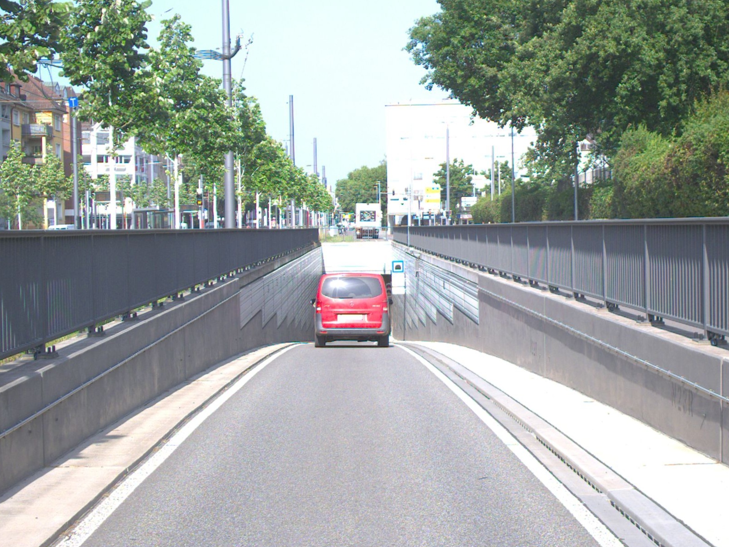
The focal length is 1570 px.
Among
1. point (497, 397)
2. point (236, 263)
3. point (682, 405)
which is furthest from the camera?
point (236, 263)

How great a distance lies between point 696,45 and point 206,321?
129 ft

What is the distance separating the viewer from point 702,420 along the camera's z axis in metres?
12.3

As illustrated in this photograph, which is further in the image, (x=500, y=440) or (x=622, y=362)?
(x=622, y=362)

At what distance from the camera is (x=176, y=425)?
561 inches

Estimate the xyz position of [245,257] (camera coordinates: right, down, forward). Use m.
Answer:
(-2.48, -0.33, 32.86)

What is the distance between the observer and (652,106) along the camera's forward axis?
196 ft

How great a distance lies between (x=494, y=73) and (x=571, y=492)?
64.6m

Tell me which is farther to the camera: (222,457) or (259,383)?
(259,383)

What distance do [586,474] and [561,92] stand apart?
50786 mm

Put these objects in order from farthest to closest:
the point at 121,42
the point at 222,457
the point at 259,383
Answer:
the point at 121,42 > the point at 259,383 > the point at 222,457

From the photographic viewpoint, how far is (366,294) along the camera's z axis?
3839 centimetres

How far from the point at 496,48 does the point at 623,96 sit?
11075 millimetres

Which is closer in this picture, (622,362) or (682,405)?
(682,405)

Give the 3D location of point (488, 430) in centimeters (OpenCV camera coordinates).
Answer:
(113, 141, 1429)

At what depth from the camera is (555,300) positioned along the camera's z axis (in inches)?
842

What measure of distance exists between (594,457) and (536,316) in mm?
12188

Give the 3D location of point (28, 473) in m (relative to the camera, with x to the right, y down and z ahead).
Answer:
(-2.21, 1.31, 10.38)

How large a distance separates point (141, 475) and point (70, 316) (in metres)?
2.58

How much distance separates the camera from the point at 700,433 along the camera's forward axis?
12.3 metres

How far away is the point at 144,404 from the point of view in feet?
51.8

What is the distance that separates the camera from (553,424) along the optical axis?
14496mm

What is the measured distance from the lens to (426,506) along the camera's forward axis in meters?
9.59
